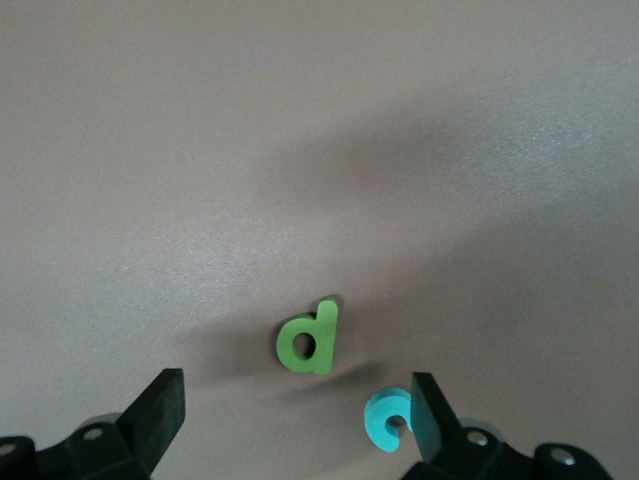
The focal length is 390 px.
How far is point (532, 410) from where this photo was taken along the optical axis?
168mm

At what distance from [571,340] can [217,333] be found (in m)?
0.154

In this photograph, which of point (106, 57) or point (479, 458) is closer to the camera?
point (479, 458)

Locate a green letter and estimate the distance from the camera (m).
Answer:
(309,338), 0.170 m

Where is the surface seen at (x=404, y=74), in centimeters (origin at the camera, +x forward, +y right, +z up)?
(16.2, 3.4, 7.1)

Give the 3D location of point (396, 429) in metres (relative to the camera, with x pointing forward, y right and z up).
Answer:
(0.171, 0.033, -0.082)

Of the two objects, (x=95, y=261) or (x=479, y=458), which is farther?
(x=95, y=261)

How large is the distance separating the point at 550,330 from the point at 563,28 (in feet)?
0.413

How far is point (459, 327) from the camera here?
6.58 inches

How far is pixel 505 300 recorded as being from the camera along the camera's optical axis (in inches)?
6.52

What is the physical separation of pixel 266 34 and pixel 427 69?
7.0 cm

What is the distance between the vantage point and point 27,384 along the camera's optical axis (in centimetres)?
17.7

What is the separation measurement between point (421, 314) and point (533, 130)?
90 mm

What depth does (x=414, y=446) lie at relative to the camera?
17.1 centimetres

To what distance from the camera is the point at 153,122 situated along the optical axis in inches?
6.58

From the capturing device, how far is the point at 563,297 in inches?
6.47

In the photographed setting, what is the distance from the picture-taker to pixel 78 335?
174 mm

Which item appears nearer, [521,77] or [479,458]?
[479,458]
